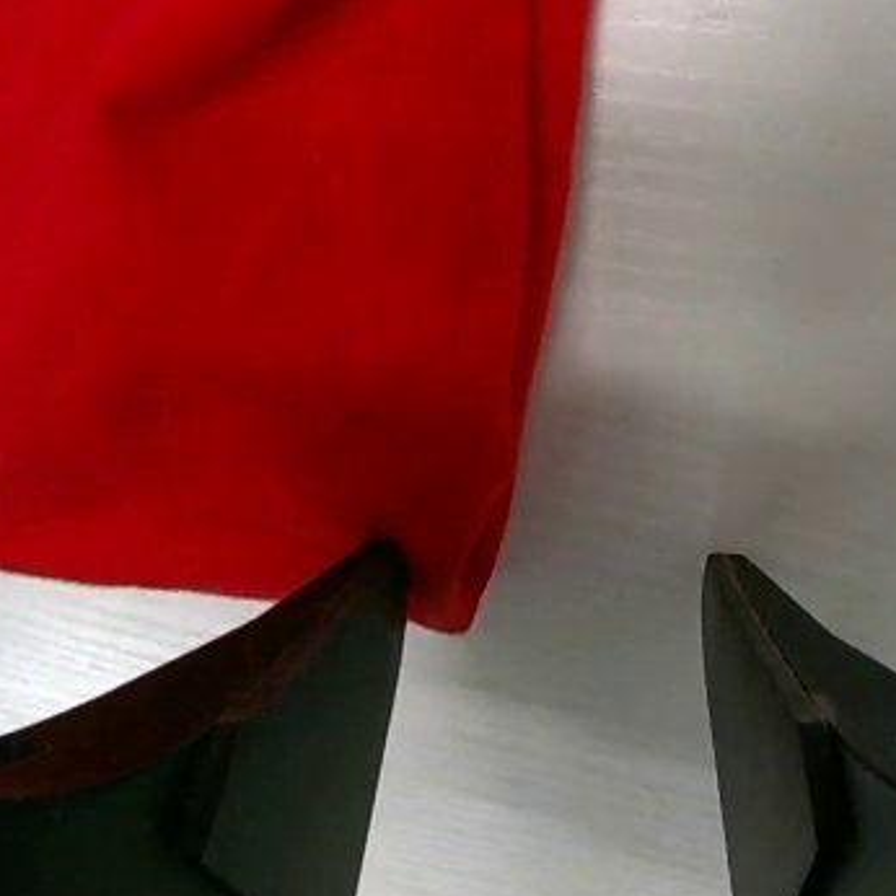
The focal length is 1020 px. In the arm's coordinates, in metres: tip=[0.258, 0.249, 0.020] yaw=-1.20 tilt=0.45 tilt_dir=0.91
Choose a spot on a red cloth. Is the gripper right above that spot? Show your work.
Red cloth: pixel (169, 135)
Where the gripper would land: (565, 552)
Error right in the image ≈ -0.050 m
Error up in the image ≈ 0.061 m
Image right, in the arm's axes = (cos(yaw), sin(yaw)) = (cos(-1.20), sin(-1.20)) = (0.362, -0.932)
Image up, in the arm's axes = (-sin(yaw), cos(yaw)) = (0.932, 0.362)
Move = error right * image right + error up * image up = -0.050 * (0.362, -0.932) + 0.061 * (0.932, 0.362) = (0.039, 0.069) m
New position = tip + move = (0.258, 0.249) + (0.039, 0.069) = (0.297, 0.318) m
Length of the move = sqrt(0.039^2 + 0.069^2) = 0.079 m
Lined up (within 0.02 m)? 0.079 >= 0.02, so no
